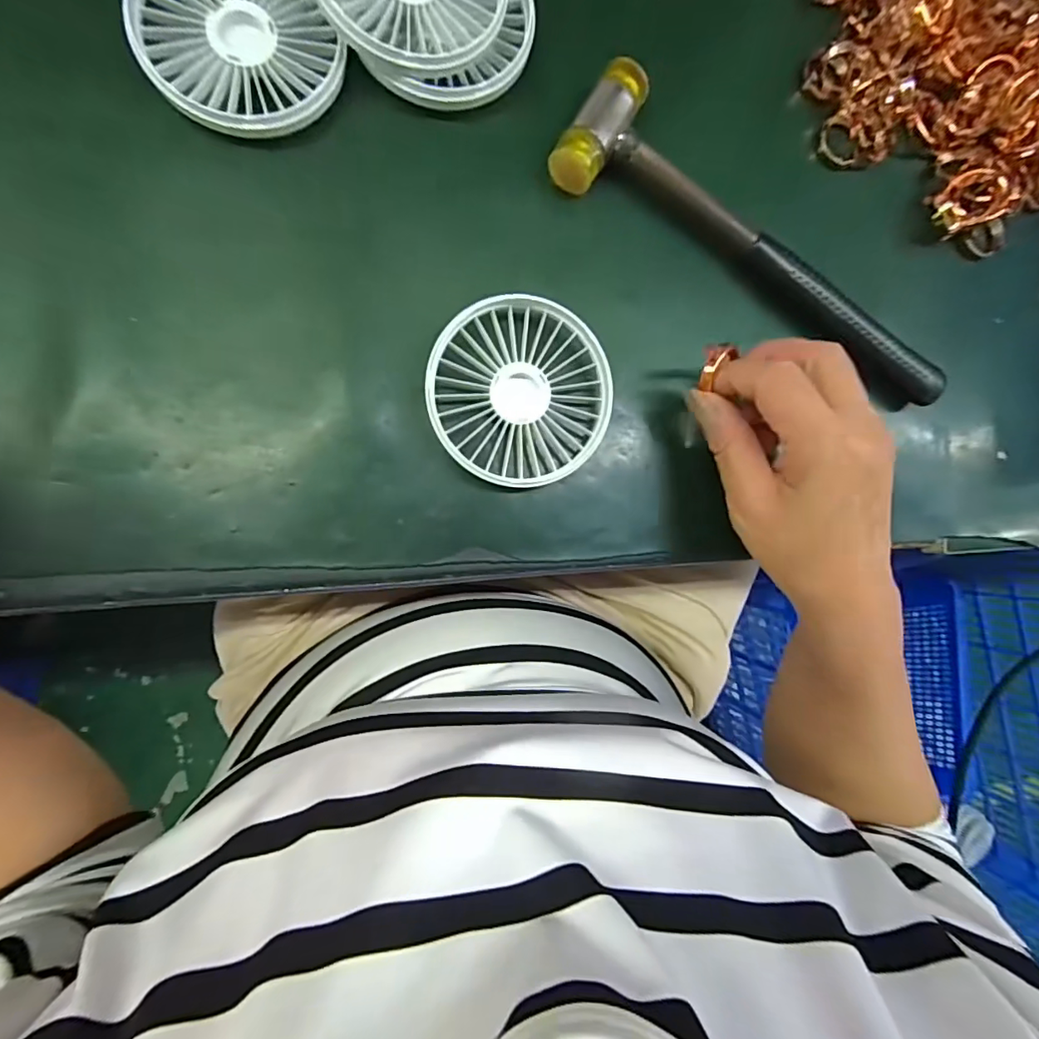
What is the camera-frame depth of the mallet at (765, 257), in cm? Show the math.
Edge pixels: (602, 72), (929, 404)
True size across the view ~ 24.5 cm
Size in pixels = sqrt((929 - 602)**2 + (404 - 72)**2) = 466 px
Focal length ~ 530 px
Distance = focal length * true size / size in pixels = 530 * 24.5 / 466 = 27.9 cm
